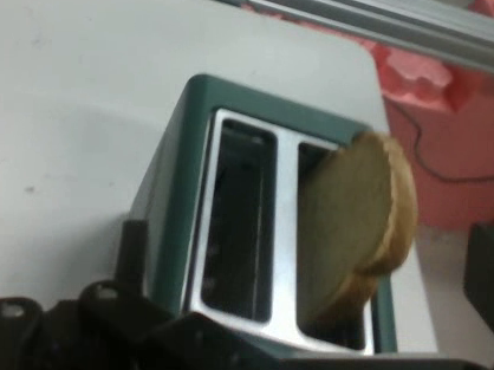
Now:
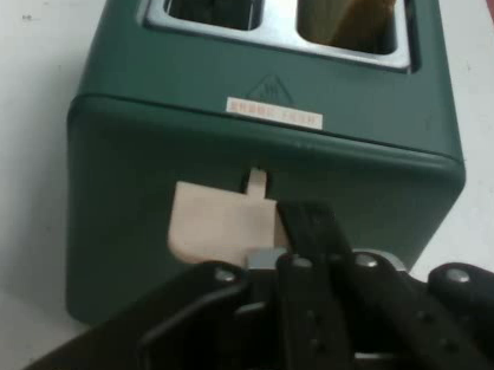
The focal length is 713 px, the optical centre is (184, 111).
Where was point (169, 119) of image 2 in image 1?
out of view
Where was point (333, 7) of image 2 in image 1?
[318, 289]
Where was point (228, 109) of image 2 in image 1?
out of view
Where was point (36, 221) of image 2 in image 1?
out of view
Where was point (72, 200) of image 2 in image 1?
out of view
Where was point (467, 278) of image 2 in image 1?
out of view
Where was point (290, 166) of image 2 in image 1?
out of view
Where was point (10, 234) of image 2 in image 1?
out of view
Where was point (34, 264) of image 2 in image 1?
out of view
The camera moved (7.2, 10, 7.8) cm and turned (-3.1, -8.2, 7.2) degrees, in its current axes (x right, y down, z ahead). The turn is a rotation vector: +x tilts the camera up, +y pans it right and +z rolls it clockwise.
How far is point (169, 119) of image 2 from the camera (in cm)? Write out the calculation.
Match in image 1: out of view, so can't triangulate
Estimated depth: about 22.1 cm
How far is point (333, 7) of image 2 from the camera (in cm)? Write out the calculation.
Match in image 1: (318, 289)
Lens distortion: small
With the camera's turn undone = (318, 289) rotated by (3.1, 8.2, -7.2) degrees = (445, 230)
Parallax in y = 230 - 7 = 223 px
Pixels from centre = 230 - 111 = 119 px
Depth = (focal length * move down - pixels from centre * move ahead) / parallax = (713 * 10 - 119 * 7.8) / 223 = (7130 - 928.2) / 223 = 6201.8 / 223 = 27.8 cm
